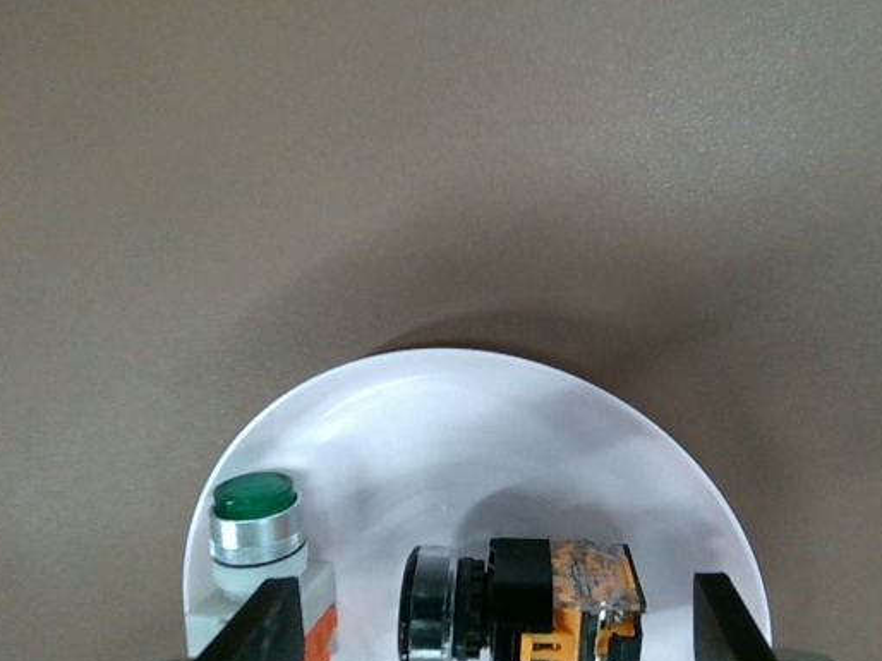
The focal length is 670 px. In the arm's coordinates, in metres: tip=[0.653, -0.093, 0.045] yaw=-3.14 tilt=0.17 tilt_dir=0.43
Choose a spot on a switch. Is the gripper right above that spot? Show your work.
Switch: pixel (522, 608)
Where the gripper would land: (529, 503)
Gap right in the image ≈ 0.004 m
Gap up in the image ≈ -0.015 m
Image right, in the arm's axes = (cos(yaw), sin(yaw)) = (cos(-3.14), sin(-3.14)) = (-1.000, -0.002)
Image up, in the arm's axes = (-sin(yaw), cos(yaw)) = (0.002, -1.000)
Move = gap right × image right + gap up × image up = 0.004 × (-1.000, -0.002) + (-0.015) × (0.002, -1.000) = (-0.004, 0.015) m
Target = tip + move = (0.653, -0.093) + (-0.004, 0.015) = (0.649, -0.078) m
Distance to move = √((-0.004)² + 0.015²) = 0.016 m
Lined up (within 0.02 m)? 0.016 < 0.02, so yes
